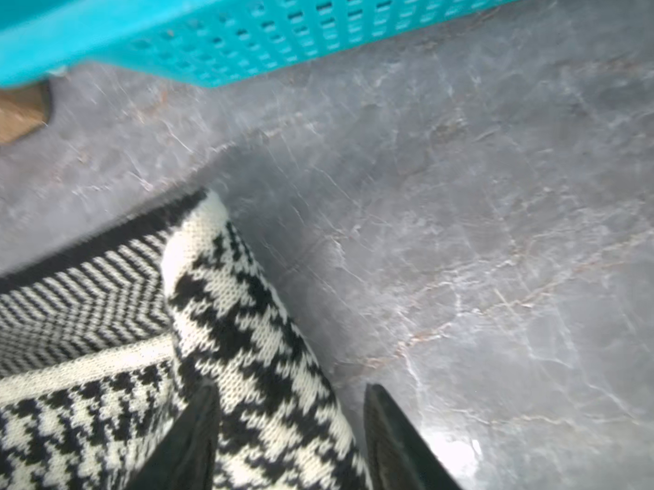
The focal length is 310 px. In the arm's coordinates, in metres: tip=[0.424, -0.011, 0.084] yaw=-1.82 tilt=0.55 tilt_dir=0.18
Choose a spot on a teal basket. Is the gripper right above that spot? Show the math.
Teal basket: at (345, 3)
Where the gripper would land: (329, 327)
Error right in the image ≈ 0.014 m
Error up in the image ≈ 0.125 m
Image right, in the arm's axes = (cos(yaw), sin(yaw)) = (cos(-1.82), sin(-1.82)) = (-0.247, -0.969)
Image up, in the arm's axes = (-sin(yaw), cos(yaw)) = (0.969, -0.247)
Move = error right · image right + error up · image up = 0.014 · (-0.247, -0.969) + 0.125 · (0.969, -0.247) = (0.118, -0.044) m
Target = tip + move = (0.424, -0.011) + (0.118, -0.044) = (0.542, -0.055) m
Length of the move = √(0.118² + (-0.044)²) = 0.126 m
Lined up (within 0.02 m)? 0.126 ≥ 0.02, so no
